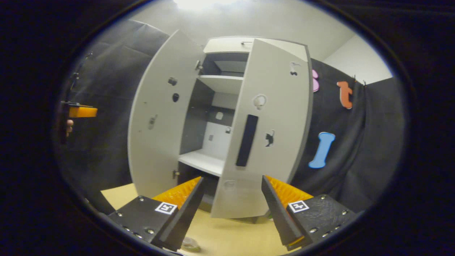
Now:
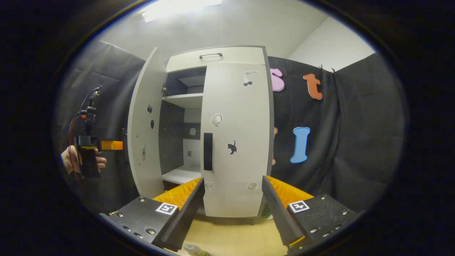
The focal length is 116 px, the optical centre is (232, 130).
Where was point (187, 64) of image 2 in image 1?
[228, 47]
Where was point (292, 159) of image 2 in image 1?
[311, 164]
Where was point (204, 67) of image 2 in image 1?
[245, 53]
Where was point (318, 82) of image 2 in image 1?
[350, 91]
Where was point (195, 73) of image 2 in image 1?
[234, 58]
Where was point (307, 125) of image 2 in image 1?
[333, 131]
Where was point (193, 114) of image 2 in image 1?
[223, 99]
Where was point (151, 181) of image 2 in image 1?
[163, 159]
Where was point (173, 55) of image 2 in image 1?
[213, 38]
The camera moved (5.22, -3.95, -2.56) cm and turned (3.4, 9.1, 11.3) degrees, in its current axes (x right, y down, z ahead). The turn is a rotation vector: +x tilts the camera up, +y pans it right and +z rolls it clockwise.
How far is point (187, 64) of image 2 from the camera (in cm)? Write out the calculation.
In image 1: (228, 47)
Lens distortion: too large to triangulate
Depth ≈ 45.4 cm
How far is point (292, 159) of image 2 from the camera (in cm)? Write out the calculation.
In image 1: (311, 164)
Lens distortion: too large to triangulate
Depth ≈ 78.2 cm
